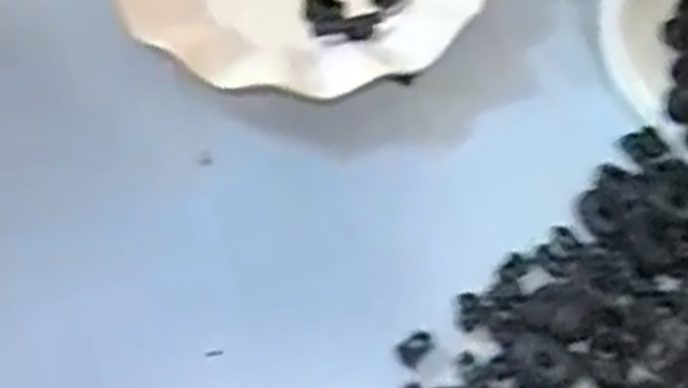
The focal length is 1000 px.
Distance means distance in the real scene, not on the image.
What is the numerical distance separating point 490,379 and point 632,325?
6.1 centimetres

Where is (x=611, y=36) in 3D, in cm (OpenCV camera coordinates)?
(12.5, -7.4, 46.0)

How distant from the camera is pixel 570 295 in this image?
0.403 metres

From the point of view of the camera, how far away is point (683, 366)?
389 mm

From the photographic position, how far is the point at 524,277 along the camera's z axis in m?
0.410

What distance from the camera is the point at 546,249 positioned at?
417mm

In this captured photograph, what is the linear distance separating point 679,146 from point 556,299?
0.319ft

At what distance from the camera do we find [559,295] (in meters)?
0.405

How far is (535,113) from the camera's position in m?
0.464

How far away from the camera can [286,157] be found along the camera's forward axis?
45.6 centimetres

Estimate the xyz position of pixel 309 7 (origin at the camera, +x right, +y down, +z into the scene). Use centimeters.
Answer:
(-1.7, -9.2, 48.5)

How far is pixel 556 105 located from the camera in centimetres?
46.9

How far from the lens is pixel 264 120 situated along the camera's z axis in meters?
0.457

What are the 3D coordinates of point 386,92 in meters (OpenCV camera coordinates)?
(0.020, -0.047, 0.454)
